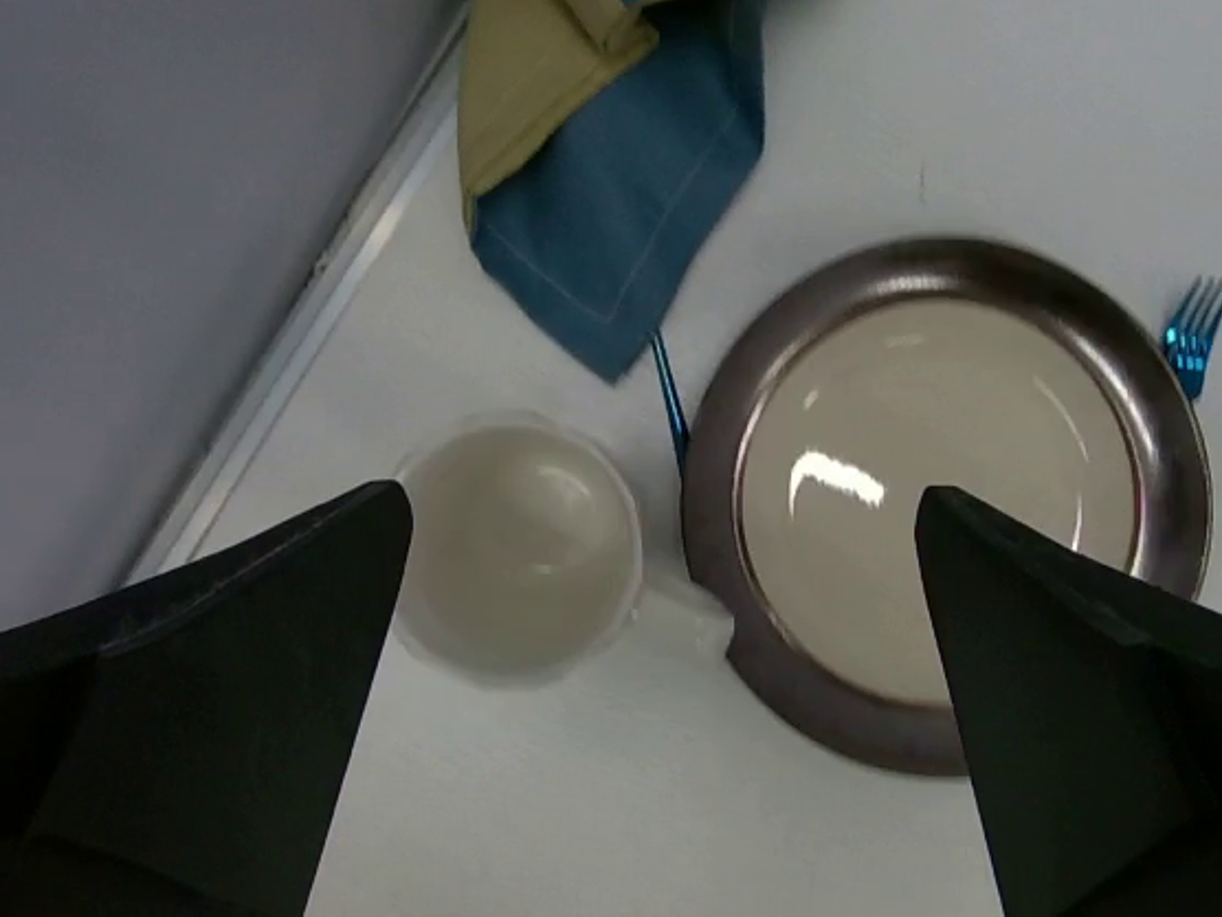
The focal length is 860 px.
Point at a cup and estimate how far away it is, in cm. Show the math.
Pixel: (517, 544)
Opposite edges: (563, 427), (563, 671)
Span in the image = 671 − 427 = 244 px
Physical span ≈ 7.5 cm
Depth = focal length × physical span ÷ span in the image = 860 × 7.5 ÷ 244 = 26.4 cm
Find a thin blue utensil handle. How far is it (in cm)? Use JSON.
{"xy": [669, 388], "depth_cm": 38.2}
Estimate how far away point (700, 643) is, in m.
0.288
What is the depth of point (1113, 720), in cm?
8.1
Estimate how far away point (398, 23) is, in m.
0.370
